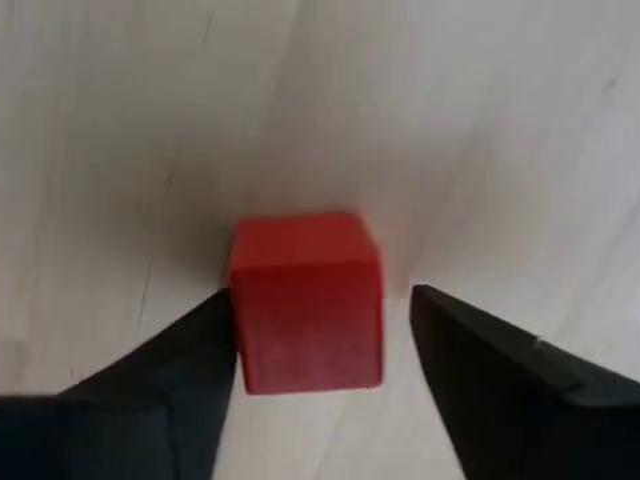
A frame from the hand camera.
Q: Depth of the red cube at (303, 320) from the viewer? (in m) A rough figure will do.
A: 0.08 meters
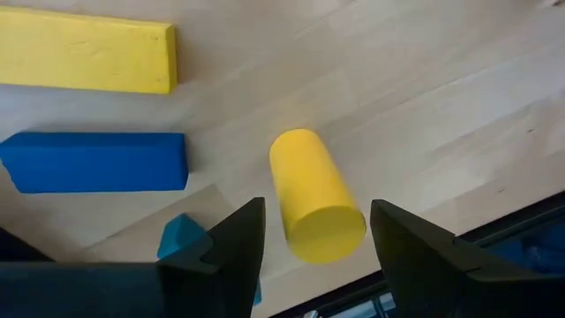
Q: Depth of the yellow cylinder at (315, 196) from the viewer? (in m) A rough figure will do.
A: 0.10 meters
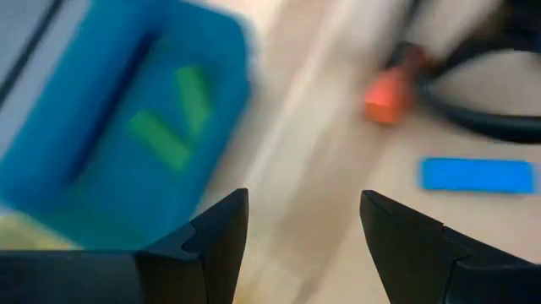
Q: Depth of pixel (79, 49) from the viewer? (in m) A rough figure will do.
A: 0.20 meters
